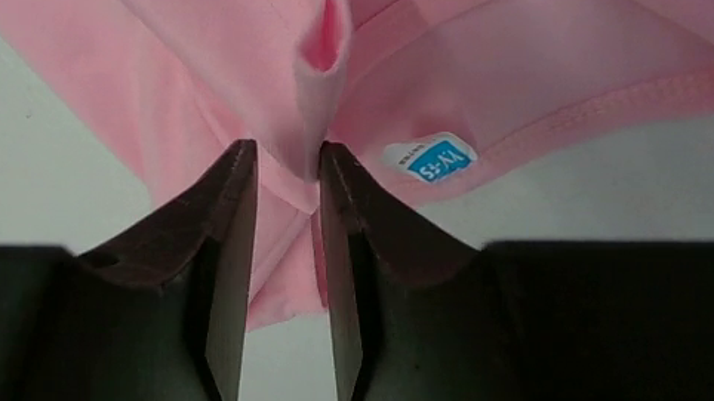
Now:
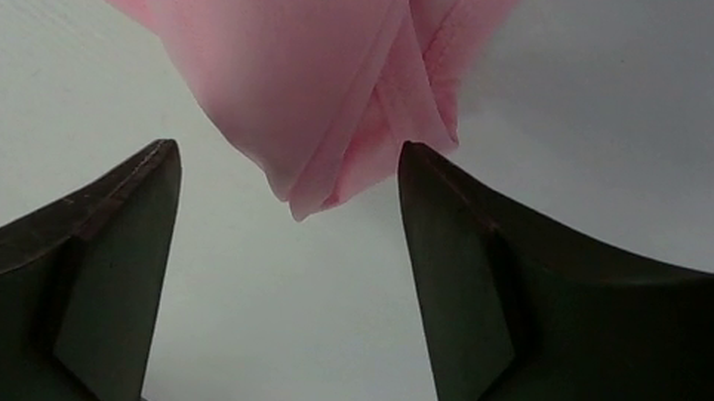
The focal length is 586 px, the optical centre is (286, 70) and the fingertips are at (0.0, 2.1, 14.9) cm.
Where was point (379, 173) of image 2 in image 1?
[274, 319]
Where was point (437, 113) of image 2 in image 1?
[315, 287]
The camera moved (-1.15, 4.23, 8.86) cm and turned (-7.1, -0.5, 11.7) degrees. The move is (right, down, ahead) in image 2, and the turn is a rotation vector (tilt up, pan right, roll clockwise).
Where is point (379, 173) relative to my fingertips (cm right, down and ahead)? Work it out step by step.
Same point in image 1: (274, 319)
Lens distortion: small
With the camera's turn undone = (274, 319) rotated by (7.1, 0.5, -11.7) degrees = (321, 235)
Parallax in y = 235 - 173 = 62 px
Pixels from centre = 235 - 70 = 165 px
Depth = (focal length * move down - pixels from centre * move ahead) / parallax = (586 * 4.23 - 165 * 8.86) / 62 = (2478.78 - 1461.9) / 62 = 1016.88 / 62 = 16.4 cm
Right of the camera = (x - centre x) * depth / focal length = (379 - 286) * 16.4 / 586 = 2.6 cm
Down from the camera = (y - centre y) * depth / focal length = (173 - 70) * 16.4 / 586 = 2.9 cm
From the fingertips = (right, down, depth) - fingertips = (2.6, 2.9, 16.4) - (0.0, 2.1, 14.9) = (2.6, 0.8, 1.5) cm
If I closed now, would that point be between the fingertips? no
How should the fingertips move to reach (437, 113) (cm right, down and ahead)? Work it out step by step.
Same point in image 1: (315, 287)
Lens distortion: small
With the camera's turn undone = (315, 287) rotated by (7.1, 0.5, -11.7) degrees = (354, 198)
Parallax in y = 198 - 113 = 85 px
Pixels from centre = 198 - 70 = 128 px
Depth = (focal length * move down - pixels from centre * move ahead) / parallax = (586 * 4.23 - 128 * 8.86) / 85 = (2478.78 - 1134.08) / 85 = 1344.7 / 85 = 15.8 cm
Right of the camera = (x - centre x) * depth / focal length = (437 - 286) * 15.8 / 586 = 4.1 cm
Down from the camera = (y - centre y) * depth / focal length = (113 - 70) * 15.8 / 586 = 1.2 cm
From the fingertips = (right, down, depth) - fingertips = (4.1, 1.2, 15.8) - (0.0, 2.1, 14.9) = (4.1, -0.9, 0.9) cm
If I closed now, would that point be between the fingertips? maybe
